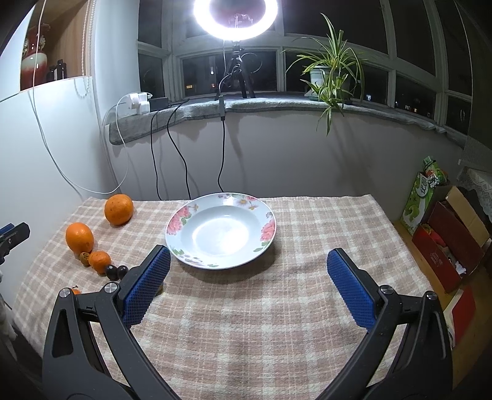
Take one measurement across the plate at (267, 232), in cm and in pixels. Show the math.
Physical span ≈ 17.3 cm
Opposite edges: (164, 236), (276, 225)
Span in the image = √((276 − 164)² + (236 − 225)²) = 113 px
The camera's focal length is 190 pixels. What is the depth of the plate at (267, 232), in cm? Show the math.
Depth = focal length × physical span ÷ span in the image = 190 × 17.3 ÷ 113 = 29.1 cm
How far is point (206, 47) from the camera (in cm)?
92.0
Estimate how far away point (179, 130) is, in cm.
50.3
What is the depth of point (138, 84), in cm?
66.3
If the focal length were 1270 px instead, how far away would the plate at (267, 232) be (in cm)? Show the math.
Depth = focal length × physical span ÷ span in the image = 1270 × 17.3 ÷ 113 = 194.4 cm
